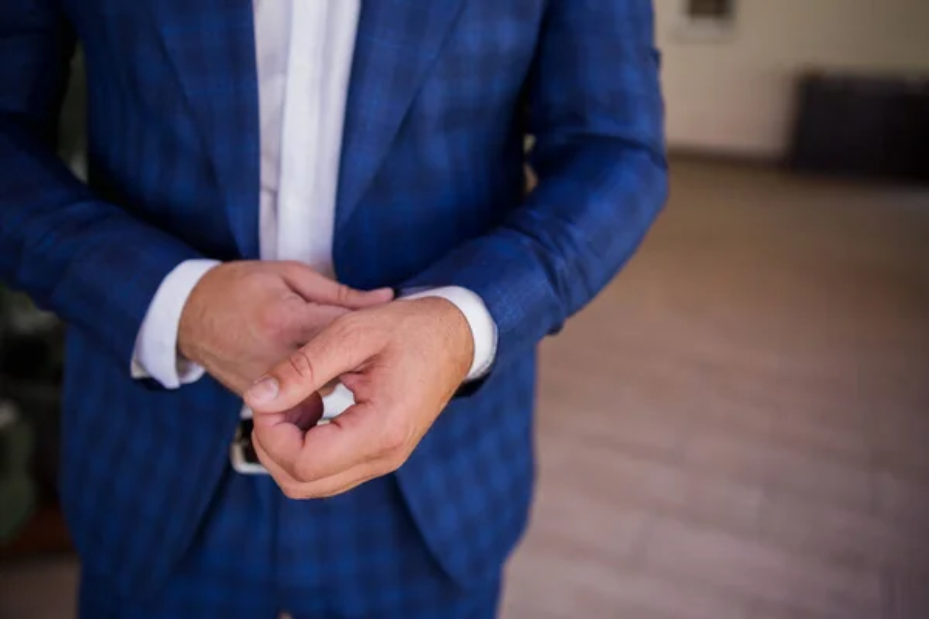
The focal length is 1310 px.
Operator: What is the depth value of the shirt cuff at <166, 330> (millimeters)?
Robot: 724
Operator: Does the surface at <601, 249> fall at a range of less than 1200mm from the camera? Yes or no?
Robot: yes
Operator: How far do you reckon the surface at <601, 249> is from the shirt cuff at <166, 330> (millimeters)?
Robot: 253
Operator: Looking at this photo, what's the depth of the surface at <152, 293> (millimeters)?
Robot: 720
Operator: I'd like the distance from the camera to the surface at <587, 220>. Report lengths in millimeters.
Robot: 757
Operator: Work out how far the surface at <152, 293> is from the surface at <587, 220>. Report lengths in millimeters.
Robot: 249
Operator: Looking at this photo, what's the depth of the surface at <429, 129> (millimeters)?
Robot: 773
